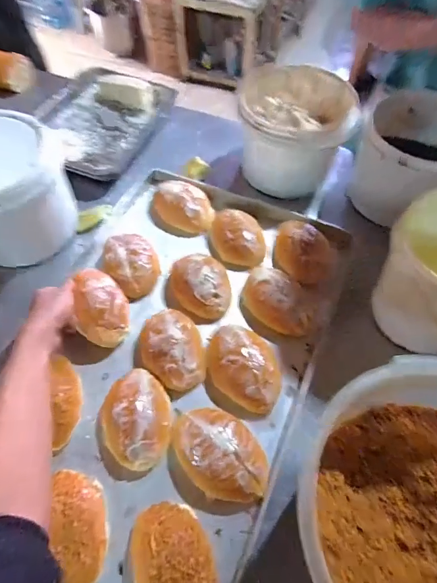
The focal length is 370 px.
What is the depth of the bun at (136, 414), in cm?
52.2
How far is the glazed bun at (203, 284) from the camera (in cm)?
63.9
